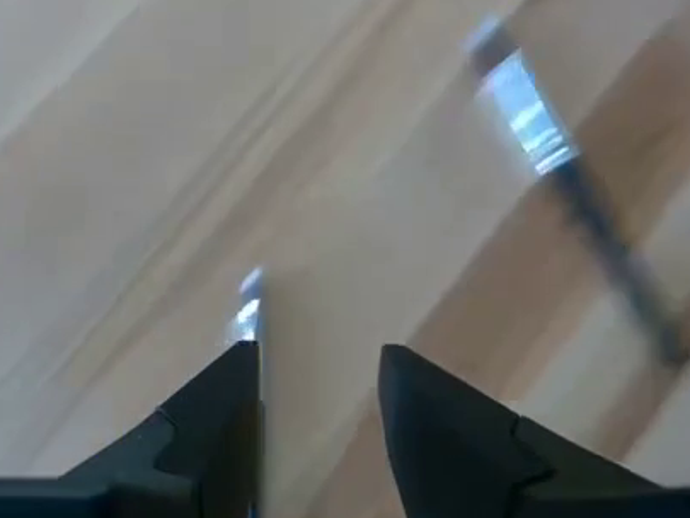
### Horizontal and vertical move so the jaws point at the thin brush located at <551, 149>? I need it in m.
right by 0.084, then up by 0.032

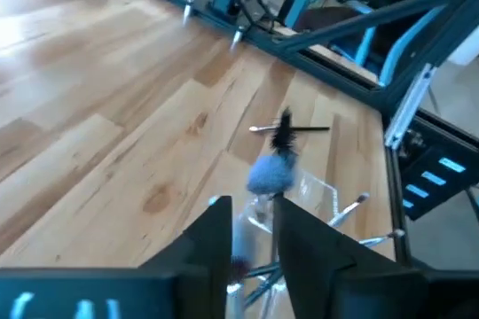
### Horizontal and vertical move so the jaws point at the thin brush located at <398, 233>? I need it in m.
right by 0.190, then down by 0.142

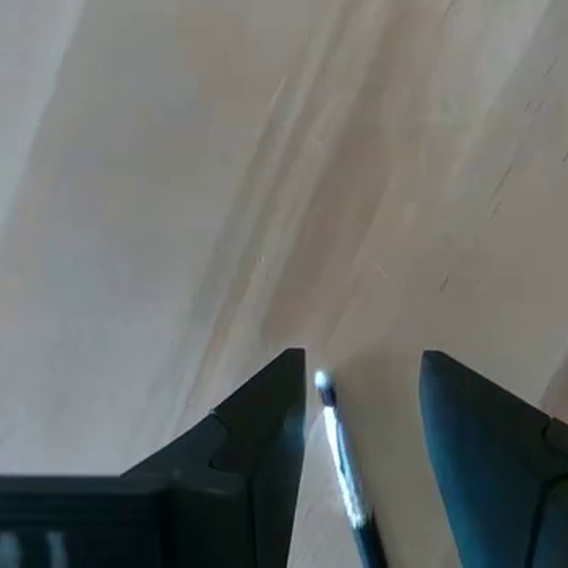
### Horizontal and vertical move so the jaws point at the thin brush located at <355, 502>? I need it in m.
left by 0.003, then down by 0.037

